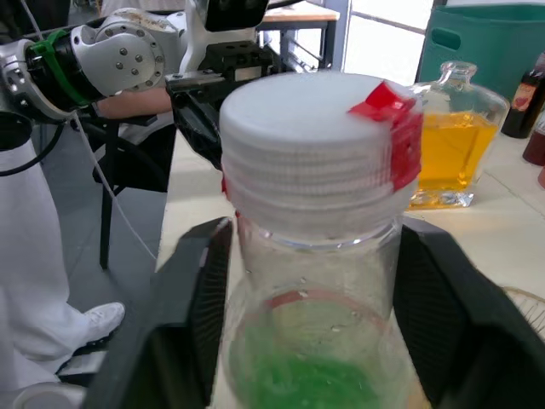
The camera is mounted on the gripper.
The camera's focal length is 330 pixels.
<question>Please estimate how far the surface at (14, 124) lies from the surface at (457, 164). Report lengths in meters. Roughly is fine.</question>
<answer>0.41 m.</answer>
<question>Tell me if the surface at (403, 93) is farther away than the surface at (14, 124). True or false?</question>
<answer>False.</answer>
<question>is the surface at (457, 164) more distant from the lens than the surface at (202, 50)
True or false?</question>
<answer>True.</answer>
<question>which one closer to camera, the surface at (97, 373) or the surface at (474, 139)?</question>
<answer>The surface at (97, 373).</answer>
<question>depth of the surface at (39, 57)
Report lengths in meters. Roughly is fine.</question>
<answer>0.26 m.</answer>
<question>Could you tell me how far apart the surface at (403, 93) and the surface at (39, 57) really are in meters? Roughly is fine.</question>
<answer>0.30 m.</answer>
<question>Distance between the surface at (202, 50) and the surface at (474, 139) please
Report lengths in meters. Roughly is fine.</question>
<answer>0.26 m.</answer>
